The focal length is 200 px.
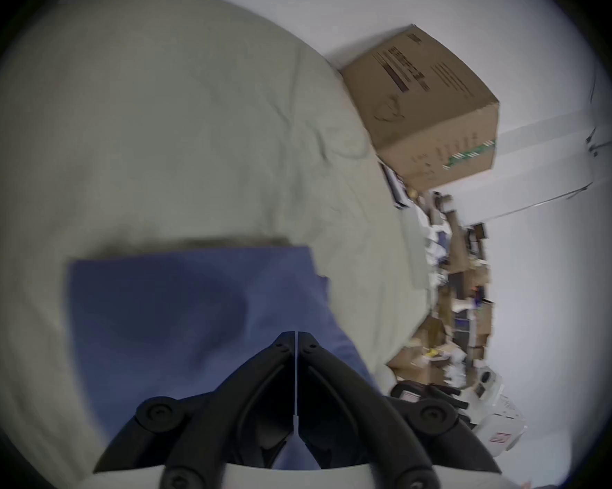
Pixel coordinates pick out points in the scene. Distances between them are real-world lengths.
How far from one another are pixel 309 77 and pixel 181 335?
594mm

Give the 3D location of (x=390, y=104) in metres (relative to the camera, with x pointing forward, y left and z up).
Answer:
(0.563, -0.311, 0.515)

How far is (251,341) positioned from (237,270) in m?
0.060

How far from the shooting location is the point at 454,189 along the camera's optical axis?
6.856ft

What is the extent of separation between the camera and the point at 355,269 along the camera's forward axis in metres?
0.305

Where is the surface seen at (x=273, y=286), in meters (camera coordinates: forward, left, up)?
(0.172, 0.029, -0.038)

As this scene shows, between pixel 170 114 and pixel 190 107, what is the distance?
28mm

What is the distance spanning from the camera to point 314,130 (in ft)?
1.055

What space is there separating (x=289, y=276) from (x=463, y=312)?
2.062 m

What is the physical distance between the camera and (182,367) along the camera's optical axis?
0.104 meters

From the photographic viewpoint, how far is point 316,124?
33.5 cm

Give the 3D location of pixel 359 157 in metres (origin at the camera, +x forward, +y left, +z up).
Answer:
(0.451, -0.134, 0.218)

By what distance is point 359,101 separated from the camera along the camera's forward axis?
655 mm

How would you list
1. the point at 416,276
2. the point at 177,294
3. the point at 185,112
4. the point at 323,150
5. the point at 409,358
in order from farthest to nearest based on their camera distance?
the point at 409,358
the point at 416,276
the point at 323,150
the point at 185,112
the point at 177,294

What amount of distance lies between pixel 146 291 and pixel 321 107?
47.2 cm

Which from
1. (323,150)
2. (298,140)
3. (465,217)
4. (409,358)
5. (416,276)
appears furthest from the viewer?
(465,217)

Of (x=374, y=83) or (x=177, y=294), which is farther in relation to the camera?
(x=374, y=83)

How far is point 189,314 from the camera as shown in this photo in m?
0.119

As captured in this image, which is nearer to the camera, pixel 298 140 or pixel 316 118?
pixel 298 140

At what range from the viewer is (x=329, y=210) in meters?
0.287

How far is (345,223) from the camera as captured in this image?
311mm

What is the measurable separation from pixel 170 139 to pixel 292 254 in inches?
6.55

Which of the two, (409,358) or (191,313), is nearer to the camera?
(191,313)
